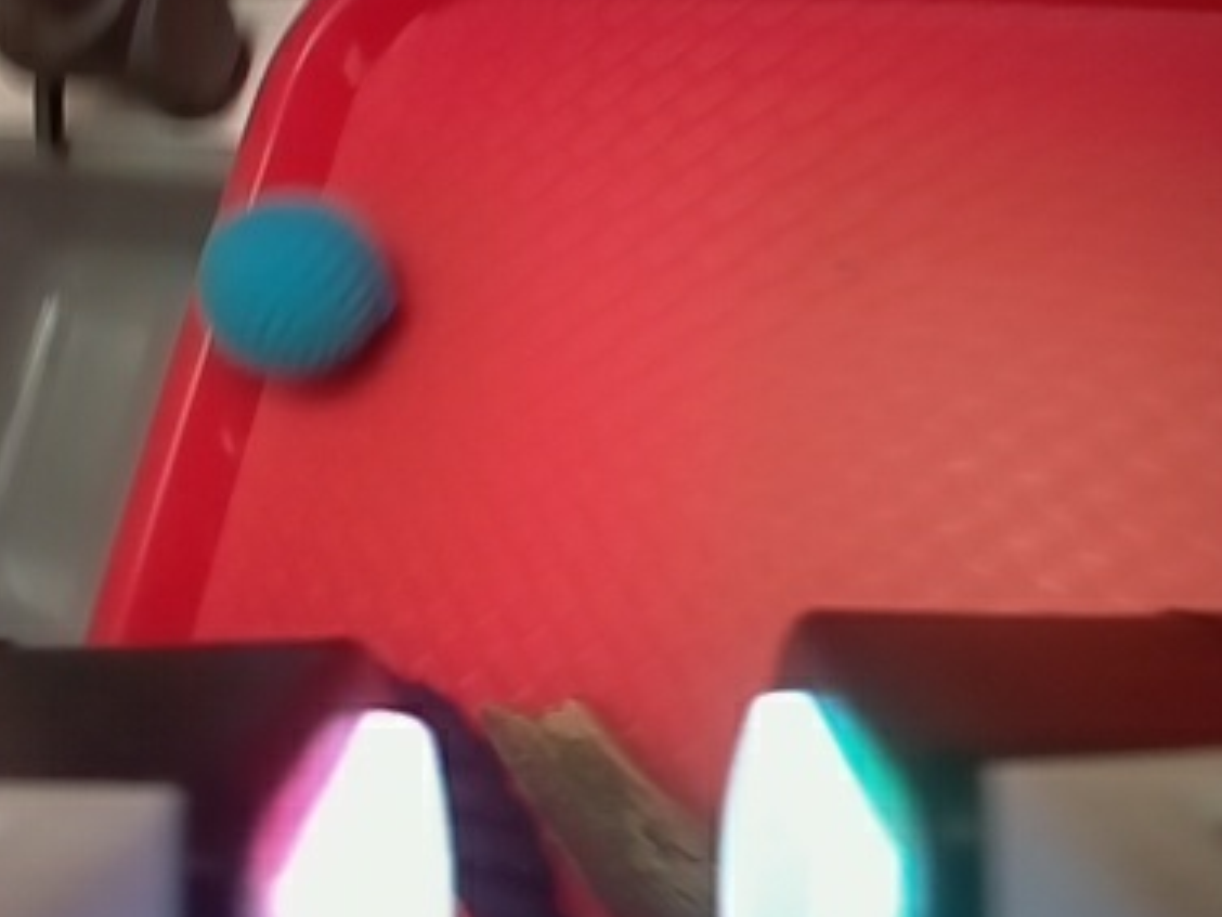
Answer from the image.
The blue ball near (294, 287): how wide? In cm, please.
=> 4.0 cm
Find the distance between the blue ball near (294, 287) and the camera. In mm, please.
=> 231 mm
